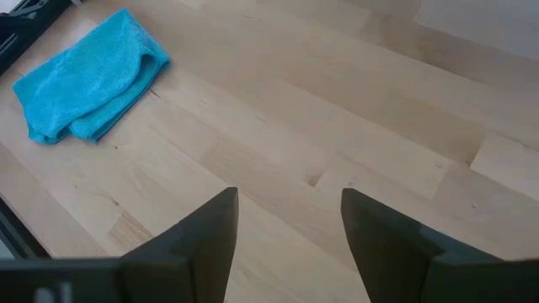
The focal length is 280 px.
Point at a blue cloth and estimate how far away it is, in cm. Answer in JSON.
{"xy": [77, 93], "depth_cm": 40.3}
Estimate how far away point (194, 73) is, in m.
0.375
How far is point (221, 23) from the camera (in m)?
0.396
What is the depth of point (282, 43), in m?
0.359
